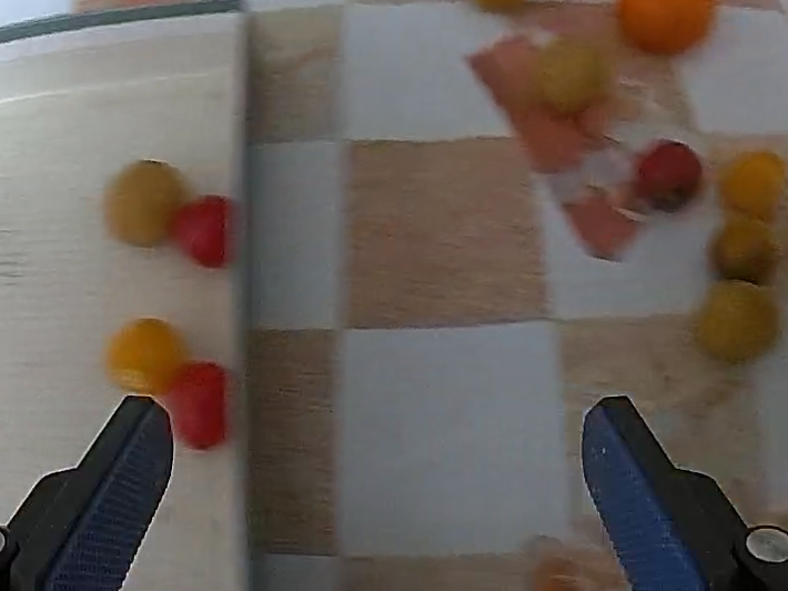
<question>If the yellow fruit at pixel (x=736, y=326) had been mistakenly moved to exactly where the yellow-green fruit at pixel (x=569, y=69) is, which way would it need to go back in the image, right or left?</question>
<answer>Right</answer>
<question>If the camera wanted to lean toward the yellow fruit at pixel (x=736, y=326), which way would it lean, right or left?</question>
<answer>Right</answer>
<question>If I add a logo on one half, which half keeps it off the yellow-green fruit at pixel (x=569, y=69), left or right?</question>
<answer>Left</answer>
